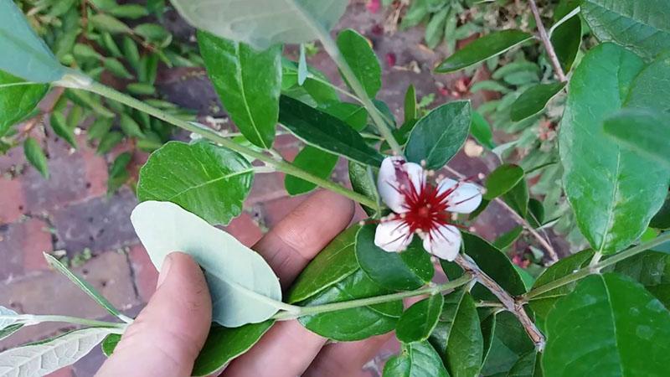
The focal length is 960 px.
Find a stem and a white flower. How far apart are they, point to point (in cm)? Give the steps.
Stem: pixel (208, 133), depth ≈ 32.4 cm
White flower: pixel (421, 209), depth ≈ 35.3 cm
Gap across the image ≈ 7.9 cm
Depth gap = 35.3 - 32.4 = 2.9 cm
Total distance = √(gap across the image² + depth gap²) = √(7.9² + 2.9²) = 8.4 cm
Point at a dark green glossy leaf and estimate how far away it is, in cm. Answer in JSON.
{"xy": [198, 179], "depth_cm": 36.9}
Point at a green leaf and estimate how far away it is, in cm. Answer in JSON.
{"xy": [216, 258], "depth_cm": 38.4}
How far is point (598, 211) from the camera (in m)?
0.335
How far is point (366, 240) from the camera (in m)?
0.347
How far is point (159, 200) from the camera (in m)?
0.373
